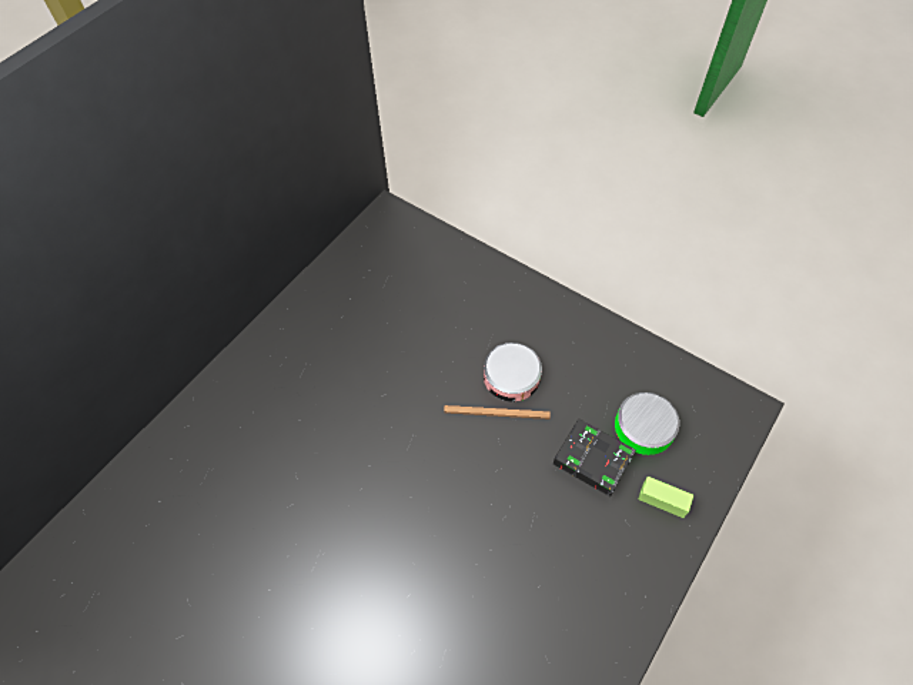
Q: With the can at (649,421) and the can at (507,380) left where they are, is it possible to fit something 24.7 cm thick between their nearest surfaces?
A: no
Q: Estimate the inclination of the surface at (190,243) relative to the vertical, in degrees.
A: 0°
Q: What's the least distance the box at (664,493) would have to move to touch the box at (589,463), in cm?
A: 2.9 cm
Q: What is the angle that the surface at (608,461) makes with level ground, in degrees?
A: 0°
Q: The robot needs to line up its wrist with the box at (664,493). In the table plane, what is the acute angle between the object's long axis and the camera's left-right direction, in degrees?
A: 25°
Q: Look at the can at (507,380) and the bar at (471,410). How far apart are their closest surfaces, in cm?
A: 1.3 cm
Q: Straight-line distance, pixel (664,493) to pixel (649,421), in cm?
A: 10.1 cm
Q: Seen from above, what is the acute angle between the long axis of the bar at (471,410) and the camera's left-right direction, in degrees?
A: 4°
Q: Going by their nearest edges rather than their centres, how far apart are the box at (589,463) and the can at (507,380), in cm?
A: 7.7 cm
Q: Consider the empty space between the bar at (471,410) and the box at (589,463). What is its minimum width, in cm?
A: 3.7 cm
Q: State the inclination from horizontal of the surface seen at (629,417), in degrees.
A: 1°
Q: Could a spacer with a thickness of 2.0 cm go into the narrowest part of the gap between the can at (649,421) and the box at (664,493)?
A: yes
